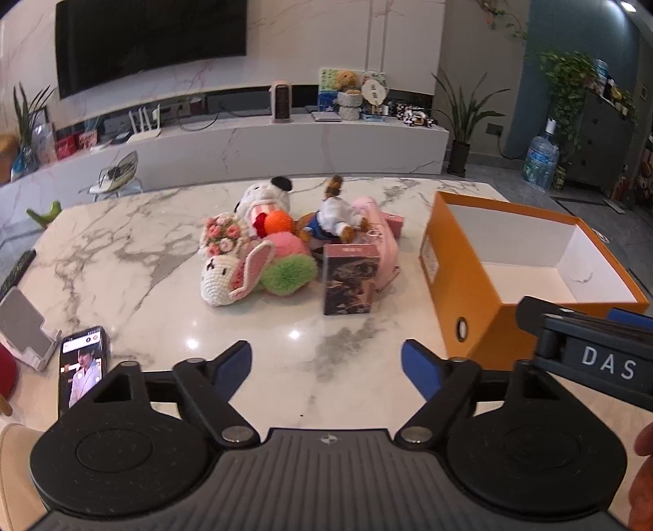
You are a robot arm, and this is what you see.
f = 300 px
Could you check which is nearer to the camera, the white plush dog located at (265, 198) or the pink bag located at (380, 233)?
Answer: the pink bag
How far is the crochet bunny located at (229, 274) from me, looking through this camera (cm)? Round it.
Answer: approximately 35 cm
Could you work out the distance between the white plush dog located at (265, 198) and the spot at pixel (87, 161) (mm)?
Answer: approximately 1644 mm
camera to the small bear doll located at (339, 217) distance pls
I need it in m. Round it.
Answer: approximately 0.36 m
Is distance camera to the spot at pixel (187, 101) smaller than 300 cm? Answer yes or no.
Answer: yes
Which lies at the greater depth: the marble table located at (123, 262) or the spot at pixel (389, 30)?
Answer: the spot at pixel (389, 30)
